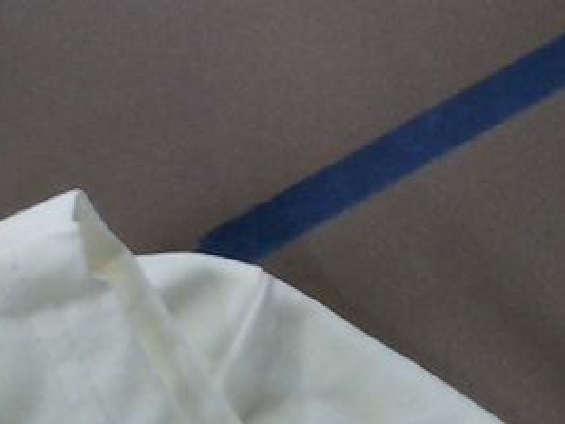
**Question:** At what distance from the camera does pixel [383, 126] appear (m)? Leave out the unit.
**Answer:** 0.190

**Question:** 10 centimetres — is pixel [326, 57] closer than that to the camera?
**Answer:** No.

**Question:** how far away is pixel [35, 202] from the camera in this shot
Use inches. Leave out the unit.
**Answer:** 7.3

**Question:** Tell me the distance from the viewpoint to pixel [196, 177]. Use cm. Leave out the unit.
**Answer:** 18.7

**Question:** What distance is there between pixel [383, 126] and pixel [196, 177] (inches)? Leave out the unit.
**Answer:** 1.6

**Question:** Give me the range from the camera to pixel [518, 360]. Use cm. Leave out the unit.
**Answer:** 18.6

